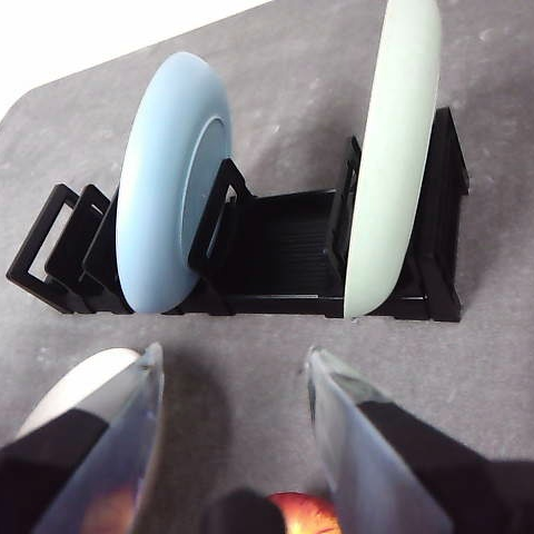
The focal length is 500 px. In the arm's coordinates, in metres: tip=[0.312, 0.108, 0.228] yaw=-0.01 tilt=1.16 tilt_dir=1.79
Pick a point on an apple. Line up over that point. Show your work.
Apple: pixel (299, 511)
Going straight down, the gripper lands: below the image
Offset right in the image ≈ -0.039 m
Offset up in the image ≈ 0.009 m
Image right, in the arm's axes = (cos(yaw), sin(yaw)) = (cos(-0.01), sin(-0.01)) = (1.000, -0.010)
Image up, in the arm's axes = (-sin(yaw), cos(yaw)) = (0.010, 1.000)
Move = offset right · image right + offset up · image up = -0.039 · (1.000, -0.010) + 0.009 · (0.010, 1.000) = (-0.039, 0.009) m
Target = tip + move = (0.312, 0.108) + (-0.039, 0.009) = (0.273, 0.117) m
Length of the move = √((-0.039)² + 0.009²) = 0.040 m
Lined up to begin with (within 0.02 m)? 0.040 ≥ 0.02, so no
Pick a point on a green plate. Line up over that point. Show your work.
Green plate: pixel (389, 145)
Going straight down, the gripper lands: below the image
Offset right in the image ≈ 0.055 m
Offset up in the image ≈ 0.116 m
Image right, in the arm's axes = (cos(yaw), sin(yaw)) = (cos(-0.01), sin(-0.01)) = (1.000, -0.010)
Image up, in the arm's axes = (-sin(yaw), cos(yaw)) = (0.010, 1.000)
Move = offset right · image right + offset up · image up = 0.055 · (1.000, -0.010) + 0.116 · (0.010, 1.000) = (0.056, 0.115) m
Target = tip + move = (0.312, 0.108) + (0.056, 0.115) = (0.368, 0.223) m
Length of the move = √(0.056² + 0.115²) = 0.128 m
Lined up to begin with (within 0.02 m)? 0.128 ≥ 0.02, so no
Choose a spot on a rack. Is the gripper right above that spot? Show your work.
Rack: pixel (283, 239)
Going straight down, the gripper lands: below the image
Offset right in the image ≈ -0.051 m
Offset up in the image ≈ 0.244 m
Image right, in the arm's axes = (cos(yaw), sin(yaw)) = (cos(-0.01), sin(-0.01)) = (1.000, -0.010)
Image up, in the arm's axes = (-sin(yaw), cos(yaw)) = (0.010, 1.000)
Move = offset right · image right + offset up · image up = -0.051 · (1.000, -0.010) + 0.244 · (0.010, 1.000) = (-0.049, 0.245) m
Target = tip + move = (0.312, 0.108) + (-0.049, 0.245) = (0.263, 0.353) m
Length of the move = √((-0.049)² + 0.245²) = 0.250 m
Lined up (within 0.02 m)? 0.250 ≥ 0.02, so no
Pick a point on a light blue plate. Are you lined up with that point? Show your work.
Light blue plate: pixel (172, 183)
Going straight down, the gripper lands: below the image
Offset right in the image ≈ -0.074 m
Offset up in the image ≈ 0.180 m
Image right, in the arm's axes = (cos(yaw), sin(yaw)) = (cos(-0.01), sin(-0.01)) = (1.000, -0.010)
Image up, in the arm's axes = (-sin(yaw), cos(yaw)) = (0.010, 1.000)
Move = offset right · image right + offset up · image up = -0.074 · (1.000, -0.010) + 0.180 · (0.010, 1.000) = (-0.072, 0.181) m
Target = tip + move = (0.312, 0.108) + (-0.072, 0.181) = (0.240, 0.289) m
Length of the move = √((-0.072)² + 0.181²) = 0.195 m
Lined up (within 0.02 m)? 0.195 ≥ 0.02, so no
